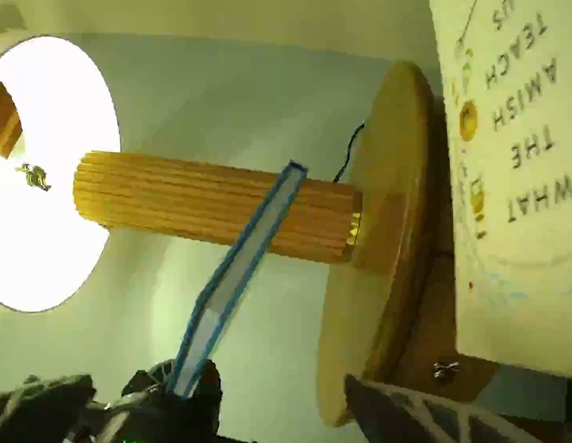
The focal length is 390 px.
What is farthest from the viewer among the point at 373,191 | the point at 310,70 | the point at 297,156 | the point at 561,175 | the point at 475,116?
the point at 310,70

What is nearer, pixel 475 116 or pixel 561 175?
pixel 561 175

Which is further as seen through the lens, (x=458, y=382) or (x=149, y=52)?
(x=149, y=52)

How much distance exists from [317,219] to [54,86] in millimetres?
568

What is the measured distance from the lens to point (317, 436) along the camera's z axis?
0.749 metres

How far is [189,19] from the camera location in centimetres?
125.3

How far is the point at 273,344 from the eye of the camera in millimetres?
837

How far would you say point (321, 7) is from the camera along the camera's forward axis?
3.846 ft

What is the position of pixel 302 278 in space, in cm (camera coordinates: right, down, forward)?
(4.5, 13.0, 91.7)

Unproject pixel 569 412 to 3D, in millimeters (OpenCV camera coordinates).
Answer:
(670, 417, 818)

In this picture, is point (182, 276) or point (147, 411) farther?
point (182, 276)

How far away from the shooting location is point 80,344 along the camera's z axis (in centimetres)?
79.6

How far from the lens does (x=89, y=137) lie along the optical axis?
2.528 ft

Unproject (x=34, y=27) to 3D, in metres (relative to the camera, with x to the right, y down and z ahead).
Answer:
(-0.911, -0.761, 1.302)

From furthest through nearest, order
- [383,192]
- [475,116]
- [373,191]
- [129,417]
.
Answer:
[373,191]
[383,192]
[129,417]
[475,116]

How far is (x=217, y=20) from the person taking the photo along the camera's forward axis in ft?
4.096

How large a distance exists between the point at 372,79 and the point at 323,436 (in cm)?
101.9

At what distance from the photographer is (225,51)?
4.215 ft

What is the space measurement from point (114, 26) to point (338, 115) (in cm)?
83.4

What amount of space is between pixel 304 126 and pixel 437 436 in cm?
111.4

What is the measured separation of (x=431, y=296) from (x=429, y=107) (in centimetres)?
16.7

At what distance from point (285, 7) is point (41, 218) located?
0.919m

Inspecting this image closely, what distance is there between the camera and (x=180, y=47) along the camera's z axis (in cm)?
128.8
